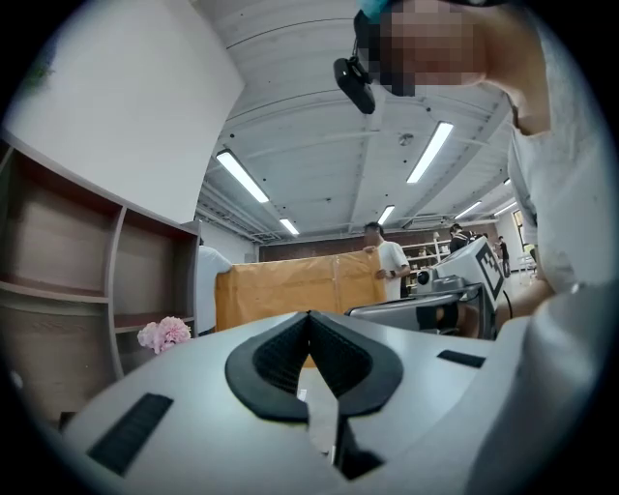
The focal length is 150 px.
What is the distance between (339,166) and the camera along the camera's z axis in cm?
231.9

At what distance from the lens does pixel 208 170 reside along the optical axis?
1.763m

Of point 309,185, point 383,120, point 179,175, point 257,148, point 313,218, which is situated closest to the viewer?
point 179,175

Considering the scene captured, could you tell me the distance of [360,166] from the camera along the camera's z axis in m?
2.266

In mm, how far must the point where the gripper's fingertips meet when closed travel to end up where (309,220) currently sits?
4380

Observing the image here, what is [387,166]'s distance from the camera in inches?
89.08

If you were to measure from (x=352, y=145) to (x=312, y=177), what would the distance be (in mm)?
928

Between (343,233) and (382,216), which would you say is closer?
(382,216)

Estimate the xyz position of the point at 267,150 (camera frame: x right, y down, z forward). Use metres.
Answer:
(-0.548, -1.306, 1.767)

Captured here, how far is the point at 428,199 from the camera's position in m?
3.046

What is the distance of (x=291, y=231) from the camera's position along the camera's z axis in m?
4.342

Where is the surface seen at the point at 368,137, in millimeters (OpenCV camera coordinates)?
(803, -1396, 1560)

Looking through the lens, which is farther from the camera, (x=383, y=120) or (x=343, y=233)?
(x=343, y=233)

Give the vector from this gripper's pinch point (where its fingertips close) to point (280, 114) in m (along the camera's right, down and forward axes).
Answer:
(-0.315, -1.582, 1.243)

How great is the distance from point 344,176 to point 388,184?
1.045 m

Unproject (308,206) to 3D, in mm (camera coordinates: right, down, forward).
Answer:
(20, -974, 3606)

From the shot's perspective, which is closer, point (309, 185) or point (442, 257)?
point (309, 185)

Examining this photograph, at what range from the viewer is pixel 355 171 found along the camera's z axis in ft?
8.021

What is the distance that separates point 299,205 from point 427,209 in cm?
397.5

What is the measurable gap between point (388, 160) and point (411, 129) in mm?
698

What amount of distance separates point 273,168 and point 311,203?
142.5 centimetres

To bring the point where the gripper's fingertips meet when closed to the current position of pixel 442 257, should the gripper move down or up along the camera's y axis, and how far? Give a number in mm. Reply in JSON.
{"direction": "down", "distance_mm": 380}

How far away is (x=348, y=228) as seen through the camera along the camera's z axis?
14.999 feet

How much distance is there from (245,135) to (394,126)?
1997 mm

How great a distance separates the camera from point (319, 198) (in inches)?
130.11

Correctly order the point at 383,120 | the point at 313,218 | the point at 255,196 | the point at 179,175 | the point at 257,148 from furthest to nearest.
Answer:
1. the point at 313,218
2. the point at 255,196
3. the point at 257,148
4. the point at 383,120
5. the point at 179,175

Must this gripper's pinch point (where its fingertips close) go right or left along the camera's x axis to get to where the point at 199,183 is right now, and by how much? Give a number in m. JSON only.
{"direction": "left", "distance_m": 0.535}
